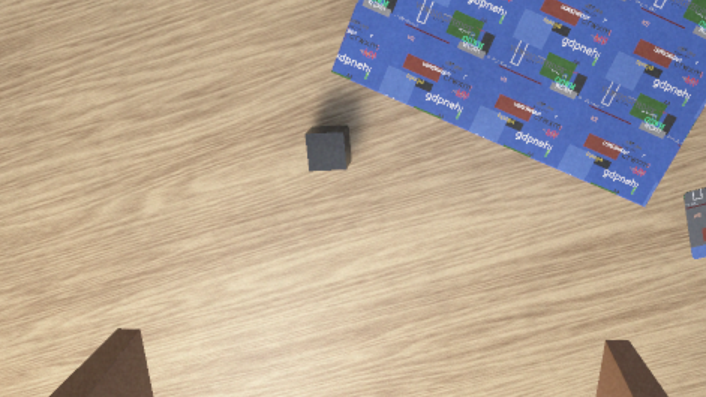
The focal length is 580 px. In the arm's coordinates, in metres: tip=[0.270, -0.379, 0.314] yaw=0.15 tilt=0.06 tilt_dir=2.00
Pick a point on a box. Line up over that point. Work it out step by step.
Box: at (565, 0)
Spot straight below the gripper: (412, 129)
Error right in the image ≈ 0.082 m
Error up in the image ≈ 0.085 m
Image right, in the arm's axes = (cos(yaw), sin(yaw)) = (cos(0.15), sin(0.15)) = (0.989, 0.149)
Image up, in the arm's axes = (-sin(yaw), cos(yaw)) = (-0.149, 0.989)
Move = error right × image right + error up × image up = 0.082 × (0.989, 0.149) + 0.085 × (-0.149, 0.989) = (0.068, 0.096) m
New position = tip + move = (0.270, -0.379) + (0.068, 0.096) = (0.338, -0.283) m
Length of the move = √(0.068² + 0.096²) = 0.118 m
Lined up before moving (within 0.02 m)? 0.118 ≥ 0.02, so no
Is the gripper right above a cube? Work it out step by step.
Cube: at (329, 147)
Spot straight below the gripper: (412, 129)
Error right in the image ≈ -0.055 m
Error up in the image ≈ -0.009 m
Image right, in the arm's axes = (cos(yaw), sin(yaw)) = (cos(0.15), sin(0.15)) = (0.989, 0.149)
Image up, in the arm's axes = (-sin(yaw), cos(yaw)) = (-0.149, 0.989)
Move = error right × image right + error up × image up = -0.055 × (0.989, 0.149) + (-0.009) × (-0.149, 0.989) = (-0.053, -0.017) m
New position = tip + move = (0.270, -0.379) + (-0.053, -0.017) = (0.217, -0.396) m
Length of the move = √((-0.053)² + (-0.017)²) = 0.056 m
Lined up (within 0.02 m)? 0.056 ≥ 0.02, so no
